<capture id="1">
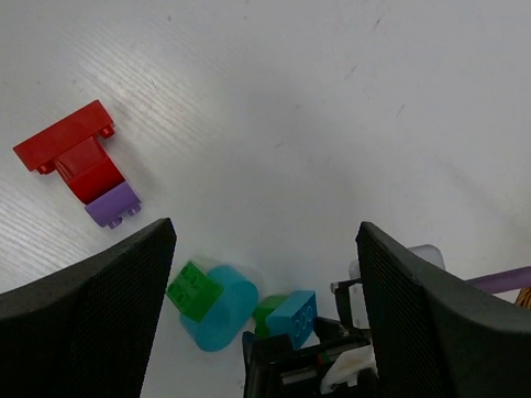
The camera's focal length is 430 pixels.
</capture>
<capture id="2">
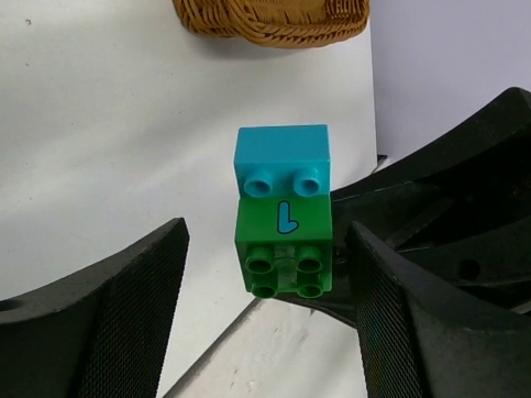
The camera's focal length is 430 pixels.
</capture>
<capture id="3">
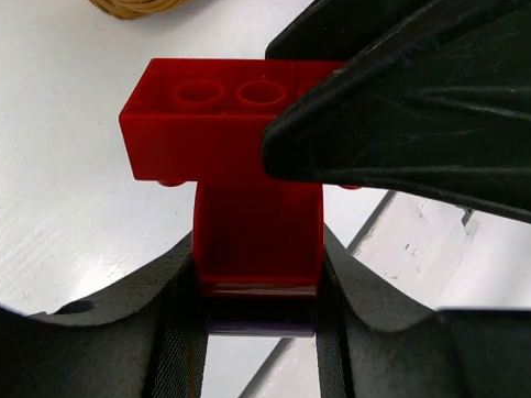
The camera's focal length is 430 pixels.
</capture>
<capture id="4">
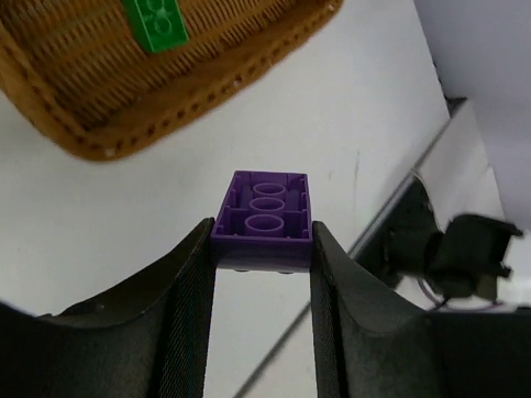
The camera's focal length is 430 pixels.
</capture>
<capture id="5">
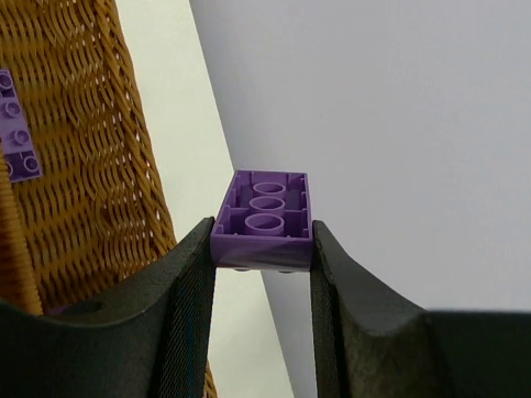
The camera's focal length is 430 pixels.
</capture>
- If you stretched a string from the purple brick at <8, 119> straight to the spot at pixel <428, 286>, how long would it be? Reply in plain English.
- Just about 41.6 cm.
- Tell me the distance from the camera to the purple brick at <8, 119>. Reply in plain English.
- Somewhere near 23.5 cm.
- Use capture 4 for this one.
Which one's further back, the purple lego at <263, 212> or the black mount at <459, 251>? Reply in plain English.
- the black mount
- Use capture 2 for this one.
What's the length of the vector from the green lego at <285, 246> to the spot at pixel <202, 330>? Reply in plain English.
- 27.1 cm or so.
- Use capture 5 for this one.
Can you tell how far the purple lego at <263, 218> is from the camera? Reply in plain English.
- Looks like 14.6 cm.
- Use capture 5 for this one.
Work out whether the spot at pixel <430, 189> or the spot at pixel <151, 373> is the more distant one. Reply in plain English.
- It's the spot at pixel <430, 189>.
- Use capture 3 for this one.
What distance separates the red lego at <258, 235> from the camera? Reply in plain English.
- The depth is 11.1 cm.
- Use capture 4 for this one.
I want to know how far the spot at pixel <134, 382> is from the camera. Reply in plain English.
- The depth is 6.6 cm.
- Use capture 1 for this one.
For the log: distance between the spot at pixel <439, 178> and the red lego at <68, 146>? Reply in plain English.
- They're about 34.2 cm apart.
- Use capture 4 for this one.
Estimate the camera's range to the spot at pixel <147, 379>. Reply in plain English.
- Roughly 7.2 cm from the viewpoint.
